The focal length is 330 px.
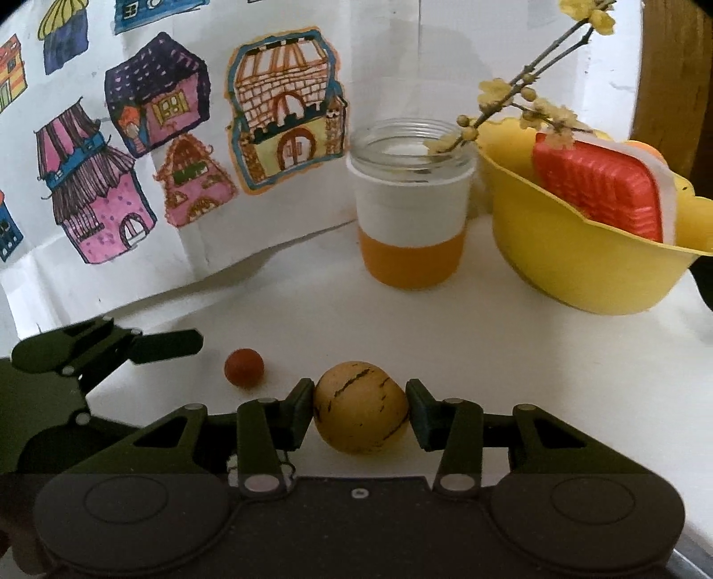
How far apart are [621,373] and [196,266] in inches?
12.12

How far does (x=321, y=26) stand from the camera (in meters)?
0.151

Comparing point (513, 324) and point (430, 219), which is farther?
point (513, 324)

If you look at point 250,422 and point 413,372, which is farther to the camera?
point 413,372

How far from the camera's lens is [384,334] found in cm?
22.1

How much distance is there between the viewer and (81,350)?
0.470ft

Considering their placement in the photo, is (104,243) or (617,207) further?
(104,243)

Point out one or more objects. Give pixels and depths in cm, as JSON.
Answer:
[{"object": "yellow-flowered twig", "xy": [530, 96], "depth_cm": 11.6}, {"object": "yellow bowl", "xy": [574, 249], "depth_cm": 16.1}]

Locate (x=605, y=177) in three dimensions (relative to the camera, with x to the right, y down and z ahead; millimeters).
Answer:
(150, -79, 150)

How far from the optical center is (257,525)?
44 mm

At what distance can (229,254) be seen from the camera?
8.90 inches

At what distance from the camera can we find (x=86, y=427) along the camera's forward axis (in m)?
0.096

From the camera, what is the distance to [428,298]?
0.238 metres

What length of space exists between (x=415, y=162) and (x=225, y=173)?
0.118 m

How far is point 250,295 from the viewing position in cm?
25.6

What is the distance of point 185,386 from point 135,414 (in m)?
0.046

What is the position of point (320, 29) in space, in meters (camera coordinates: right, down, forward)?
(-0.024, -0.172, 0.152)

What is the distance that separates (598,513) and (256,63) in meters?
0.236
